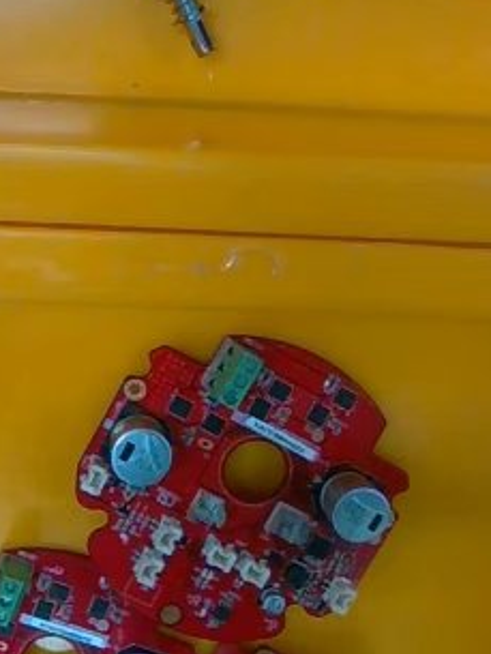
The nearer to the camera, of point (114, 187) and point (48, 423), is point (114, 187).
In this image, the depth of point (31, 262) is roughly 16 centimetres.
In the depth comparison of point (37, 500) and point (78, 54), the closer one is point (78, 54).
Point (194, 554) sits 24 centimetres from the camera.
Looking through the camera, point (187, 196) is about 16 centimetres away.
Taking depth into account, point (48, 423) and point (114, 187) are 10 centimetres apart.
